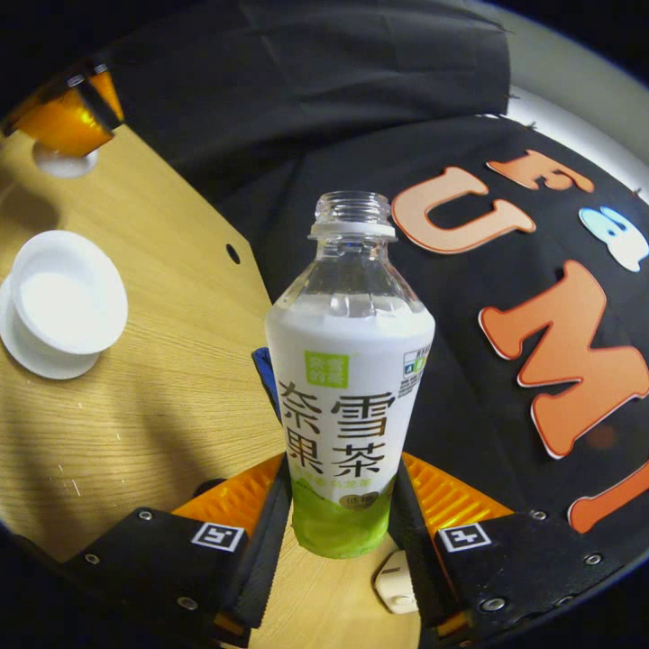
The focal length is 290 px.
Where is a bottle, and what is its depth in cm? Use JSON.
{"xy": [348, 318], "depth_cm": 8.0}
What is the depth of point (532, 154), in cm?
71.7
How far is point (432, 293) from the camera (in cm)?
56.9
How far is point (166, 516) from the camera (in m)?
0.06
